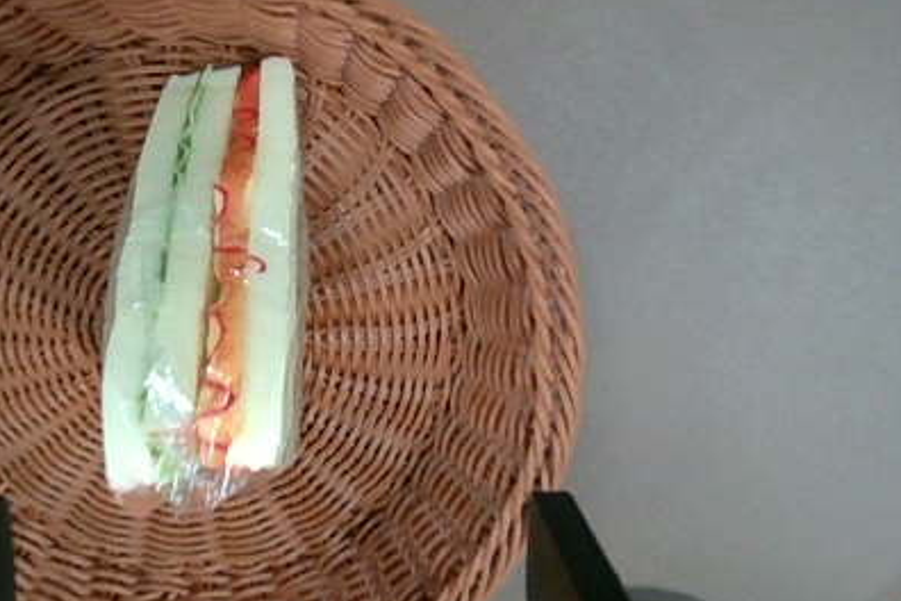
Compared with panning right, does panning the camera left carry less or more chance of the plastic-wrapped sandwich blocking the middle of the view? more
If you stood in front of the camera looking at it, would the plastic-wrapped sandwich be on your left? no
